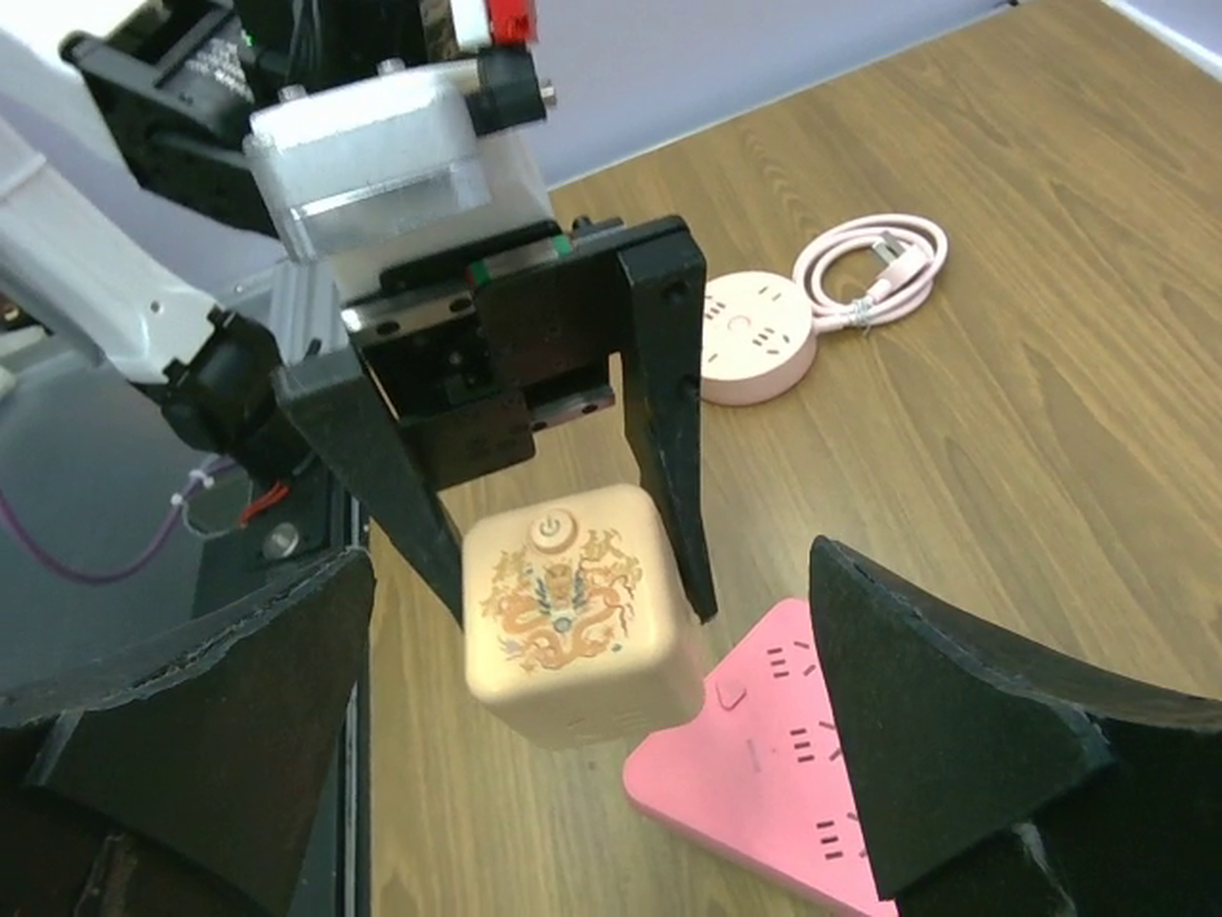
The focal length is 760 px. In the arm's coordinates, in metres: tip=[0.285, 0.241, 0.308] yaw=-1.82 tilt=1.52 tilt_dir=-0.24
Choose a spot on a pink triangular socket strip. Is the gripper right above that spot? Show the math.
Pink triangular socket strip: at (749, 782)
Going straight down, the gripper lands at: (646, 660)
Gap right in the picture ≈ 0.005 m
Gap up in the picture ≈ 0.018 m (measured in the arm's xy plane; from this camera angle, the point appears below the landing spot)
Picture right, in the arm's axes = (cos(yaw), sin(yaw)) = (cos(-1.82), sin(-1.82)) = (-0.247, -0.969)
Picture up, in the arm's axes = (-sin(yaw), cos(yaw)) = (0.969, -0.247)
Move = gap right × picture right + gap up × picture up = 0.005 × (-0.247, -0.969) + 0.018 × (0.969, -0.247) = (0.016, -0.009) m
Target = tip + move = (0.285, 0.241) + (0.016, -0.009) = (0.301, 0.232) m
Length of the move = √(0.016² + (-0.009)²) = 0.018 m
Lined up (within 0.02 m)? 0.018 < 0.02, so yes
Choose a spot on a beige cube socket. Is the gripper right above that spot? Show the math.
Beige cube socket: at (587, 654)
Going straight down, the gripper lands at: (646, 660)
Gap right in the picture ≈ -0.015 m
Gap up in the picture ≈ 0.001 m
Picture right, in the arm's axes = (cos(yaw), sin(yaw)) = (cos(-1.82), sin(-1.82)) = (-0.247, -0.969)
Picture up, in the arm's axes = (-sin(yaw), cos(yaw)) = (0.969, -0.247)
Move = gap right × picture right + gap up × picture up = -0.015 × (-0.247, -0.969) + 0.001 × (0.969, -0.247) = (0.005, 0.014) m
Target = tip + move = (0.285, 0.241) + (0.005, 0.014) = (0.290, 0.255) m
Length of the move = √(0.005² + 0.014²) = 0.015 m
Lined up (within 0.02 m)? 0.015 < 0.02, so yes
